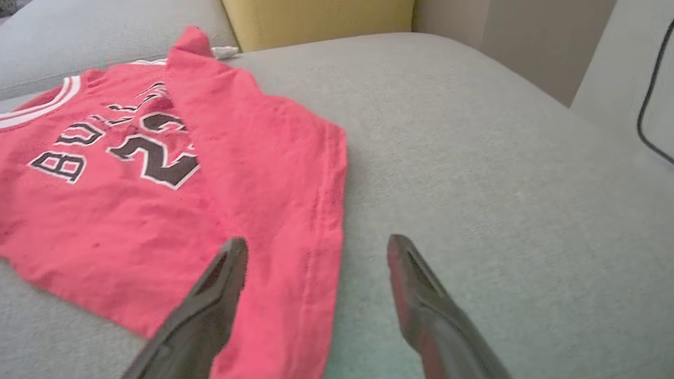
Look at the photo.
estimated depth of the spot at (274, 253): 19.4 cm
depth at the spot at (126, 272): 18.8 cm
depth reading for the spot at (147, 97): 31.9 cm
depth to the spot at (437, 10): 62.7 cm
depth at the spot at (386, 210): 24.1 cm
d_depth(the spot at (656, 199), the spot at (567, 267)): 4.5 cm
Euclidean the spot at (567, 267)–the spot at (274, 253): 17.9 cm
